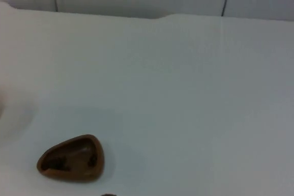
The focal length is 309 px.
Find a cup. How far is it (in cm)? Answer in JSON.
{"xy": [72, 158], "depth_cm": 46.3}
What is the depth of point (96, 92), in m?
0.565
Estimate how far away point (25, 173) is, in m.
0.456
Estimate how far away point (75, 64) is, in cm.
61.7
